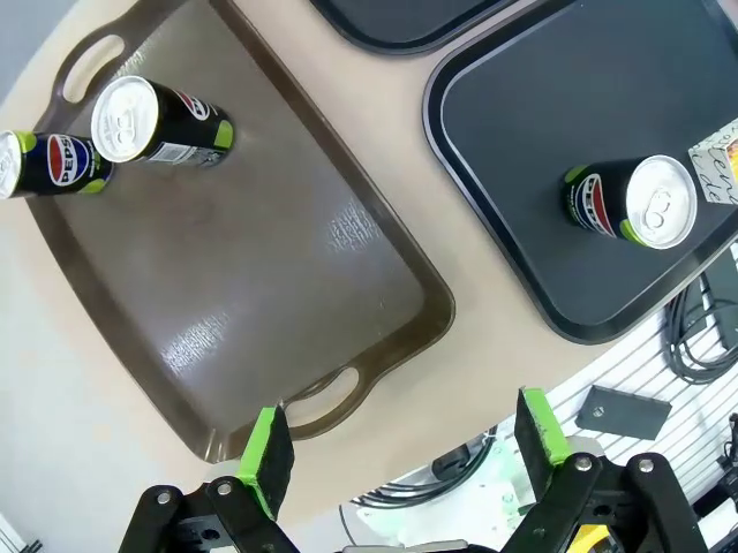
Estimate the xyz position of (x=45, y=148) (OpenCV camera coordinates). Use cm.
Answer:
(-24.9, -11.2, 22.7)

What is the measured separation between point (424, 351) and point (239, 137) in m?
0.234

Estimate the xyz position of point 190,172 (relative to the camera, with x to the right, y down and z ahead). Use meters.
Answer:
(-0.155, -0.104, 0.314)

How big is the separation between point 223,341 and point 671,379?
59.3 cm

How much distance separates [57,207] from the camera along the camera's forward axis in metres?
0.329

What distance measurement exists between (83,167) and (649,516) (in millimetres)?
396

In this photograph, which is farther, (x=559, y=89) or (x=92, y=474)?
(x=92, y=474)

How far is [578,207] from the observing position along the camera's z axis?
26.5 centimetres

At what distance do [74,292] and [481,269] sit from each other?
0.375m

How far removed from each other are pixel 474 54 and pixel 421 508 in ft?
1.761

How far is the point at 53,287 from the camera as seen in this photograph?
1.166 ft

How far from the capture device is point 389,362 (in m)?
0.326

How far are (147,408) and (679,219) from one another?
48.6cm

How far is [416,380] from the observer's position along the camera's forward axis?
1.162 ft

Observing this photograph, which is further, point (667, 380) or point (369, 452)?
point (667, 380)

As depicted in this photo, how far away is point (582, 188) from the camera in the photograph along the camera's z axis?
252 millimetres

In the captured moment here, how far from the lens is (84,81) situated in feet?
0.965

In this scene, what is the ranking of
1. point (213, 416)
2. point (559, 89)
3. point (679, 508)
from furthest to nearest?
point (213, 416), point (559, 89), point (679, 508)

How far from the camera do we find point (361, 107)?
29.6cm

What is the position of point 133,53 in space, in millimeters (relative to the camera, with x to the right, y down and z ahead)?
(-221, -222, 287)

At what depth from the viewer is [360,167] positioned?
0.299 metres

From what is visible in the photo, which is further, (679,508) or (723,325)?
(723,325)

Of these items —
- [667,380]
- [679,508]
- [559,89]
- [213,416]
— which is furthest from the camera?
[667,380]
